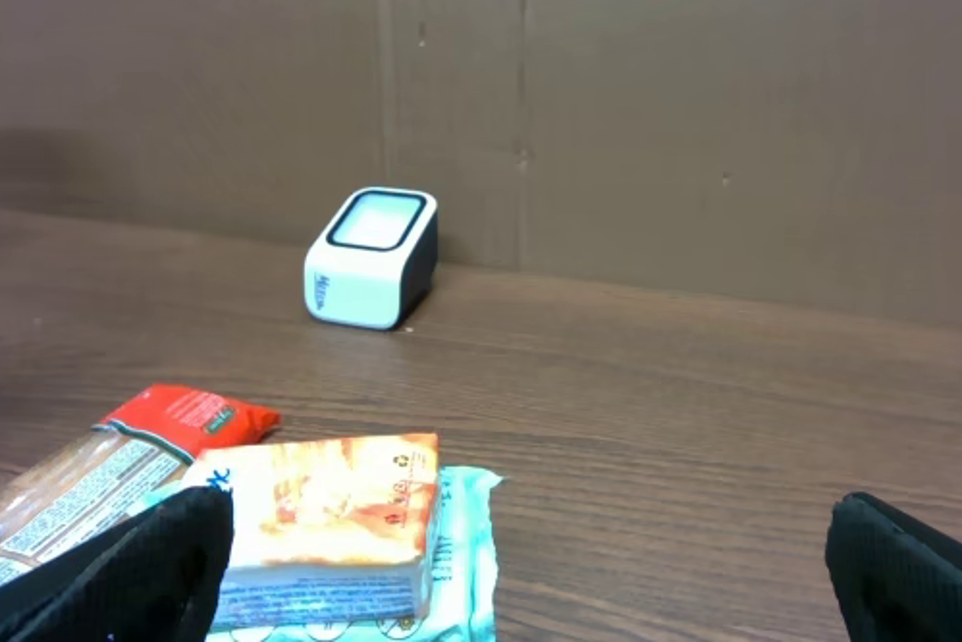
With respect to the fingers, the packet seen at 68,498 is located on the left.
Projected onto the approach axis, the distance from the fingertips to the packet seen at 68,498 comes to 16.1 cm.
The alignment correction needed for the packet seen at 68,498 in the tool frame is 22.9 cm left and 14.7 cm down.
